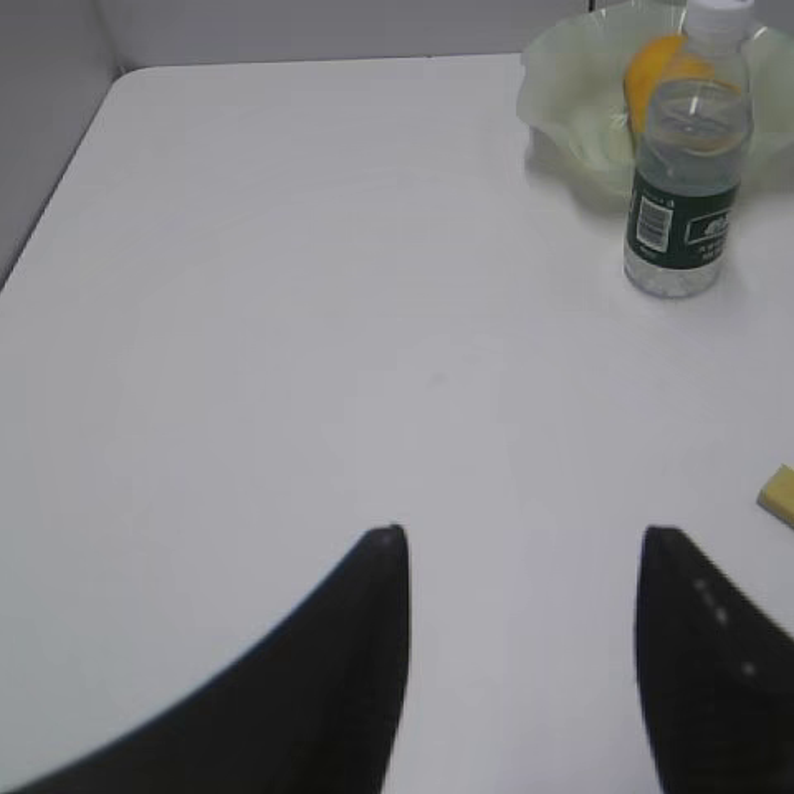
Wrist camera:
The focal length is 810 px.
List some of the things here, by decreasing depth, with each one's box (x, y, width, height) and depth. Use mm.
orange fruit: [624, 35, 89, 102]; 575 mm
clear plastic water bottle: [625, 0, 128, 298]; 416 mm

